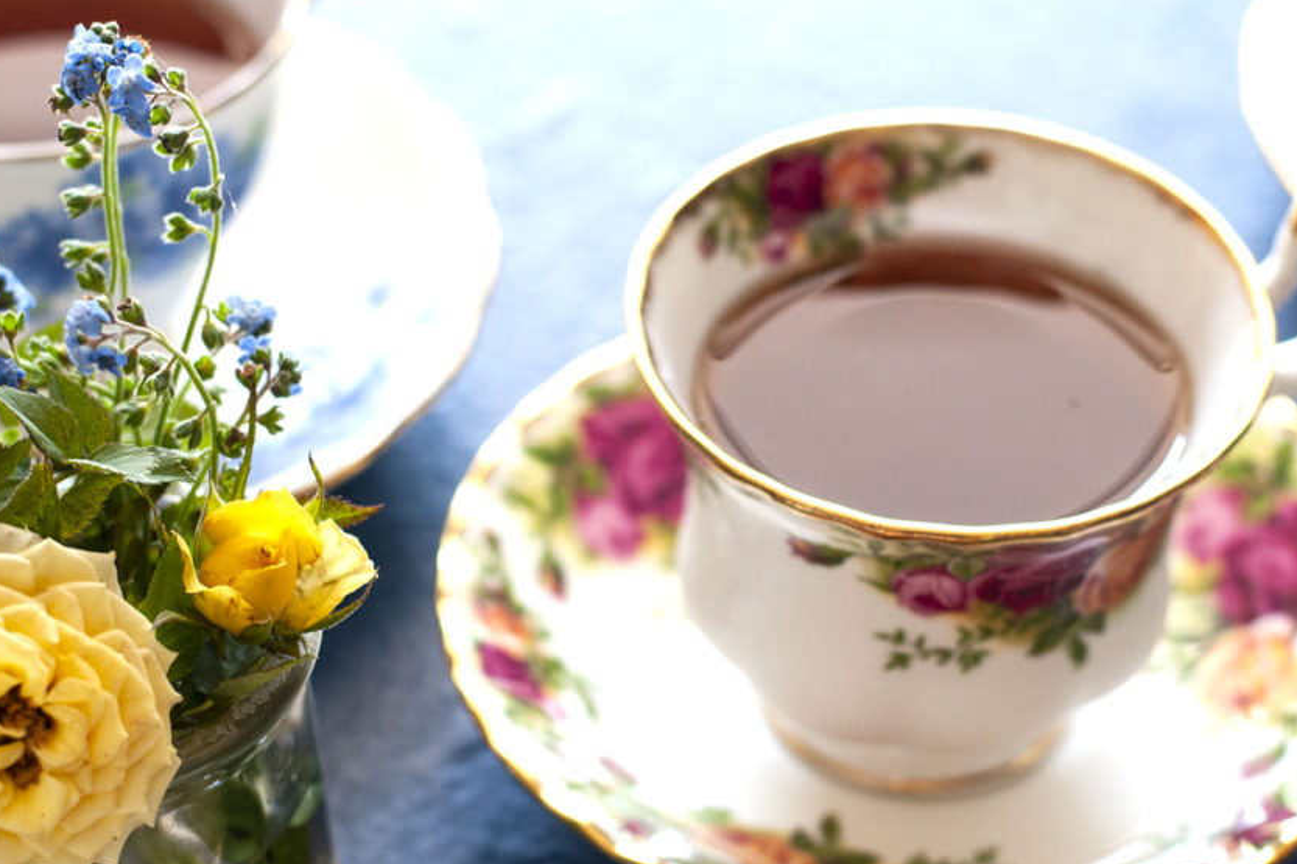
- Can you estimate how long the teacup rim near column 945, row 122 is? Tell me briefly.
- I'd say 0.089 m.
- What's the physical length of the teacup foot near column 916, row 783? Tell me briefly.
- Best guess, 0.038 m.
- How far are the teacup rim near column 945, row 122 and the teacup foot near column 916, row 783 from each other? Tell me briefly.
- Roughly 0.095 m.
